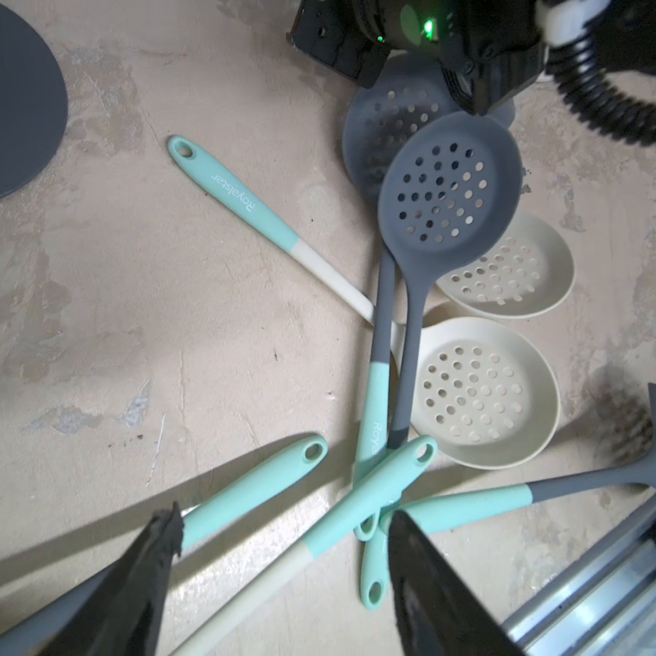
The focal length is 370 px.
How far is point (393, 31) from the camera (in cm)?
20.8
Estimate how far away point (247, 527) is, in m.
0.238
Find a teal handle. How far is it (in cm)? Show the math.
Location: (200, 165)
Endpoints: (170, 139), (294, 247)
Span in the image = sqrt((294 - 170)^2 + (247 - 139)^2) = 164 px
Actual span ≈ 10.9 cm
Distance from the camera = focal length * actual span / span in the image = 370 * 10.9 / 164 = 24.6 cm
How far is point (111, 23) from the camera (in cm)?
25.9
